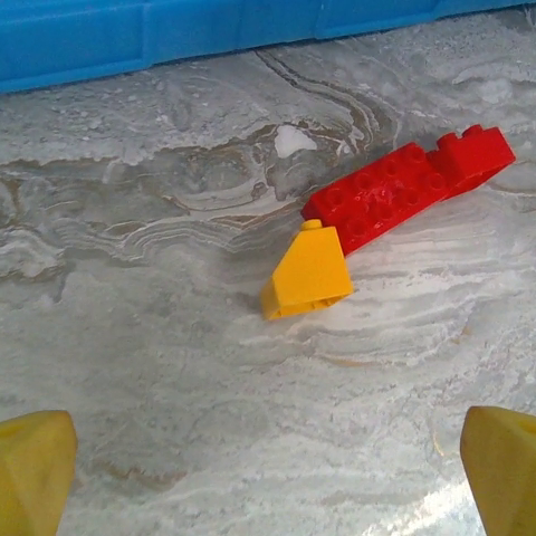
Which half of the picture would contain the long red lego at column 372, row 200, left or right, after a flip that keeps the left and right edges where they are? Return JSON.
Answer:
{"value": "right"}
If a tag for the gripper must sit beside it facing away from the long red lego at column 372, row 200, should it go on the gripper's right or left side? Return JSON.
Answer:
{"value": "left"}
